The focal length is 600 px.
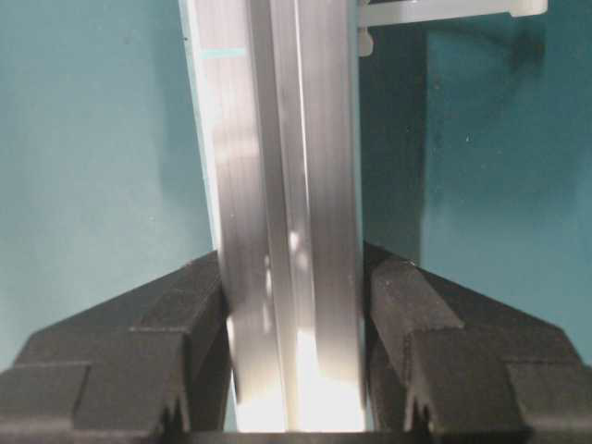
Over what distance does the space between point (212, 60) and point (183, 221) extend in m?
0.08

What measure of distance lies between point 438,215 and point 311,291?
0.07m

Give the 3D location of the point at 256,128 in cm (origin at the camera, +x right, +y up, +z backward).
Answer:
(-0.7, 1.9, -11.4)

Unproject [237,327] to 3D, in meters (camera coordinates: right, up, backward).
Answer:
(-0.011, -0.020, -0.123)

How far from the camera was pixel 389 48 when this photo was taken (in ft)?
0.52

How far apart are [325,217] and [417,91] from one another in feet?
0.21

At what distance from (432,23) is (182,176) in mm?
81

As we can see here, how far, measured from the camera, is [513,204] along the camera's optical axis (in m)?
0.18

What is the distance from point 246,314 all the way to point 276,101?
0.04m

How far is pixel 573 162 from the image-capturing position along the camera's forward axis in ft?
0.56

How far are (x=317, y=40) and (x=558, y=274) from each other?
0.12 m

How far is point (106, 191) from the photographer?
0.591ft

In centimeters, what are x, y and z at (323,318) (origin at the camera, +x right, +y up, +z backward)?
(0.6, -1.8, -12.2)

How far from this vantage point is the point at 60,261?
7.54 inches

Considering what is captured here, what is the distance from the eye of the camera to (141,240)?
0.19 metres

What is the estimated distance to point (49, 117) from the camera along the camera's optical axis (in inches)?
6.73

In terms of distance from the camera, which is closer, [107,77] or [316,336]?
[316,336]

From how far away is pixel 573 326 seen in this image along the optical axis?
0.630 ft

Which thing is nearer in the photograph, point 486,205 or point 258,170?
point 258,170

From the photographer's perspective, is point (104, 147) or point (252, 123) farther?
point (104, 147)

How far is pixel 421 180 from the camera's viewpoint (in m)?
0.17
